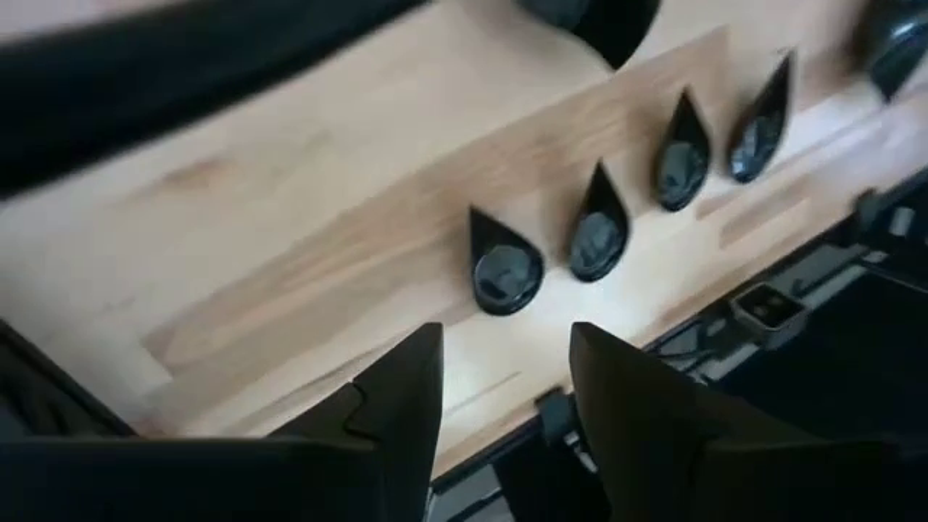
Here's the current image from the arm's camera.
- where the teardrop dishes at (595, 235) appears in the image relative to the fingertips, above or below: Above.
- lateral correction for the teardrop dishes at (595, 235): Right.
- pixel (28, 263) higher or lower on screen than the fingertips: Higher.
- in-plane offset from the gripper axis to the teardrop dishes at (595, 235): Right by 7 cm; down by 3 cm.
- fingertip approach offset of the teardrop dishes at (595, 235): 19 cm.
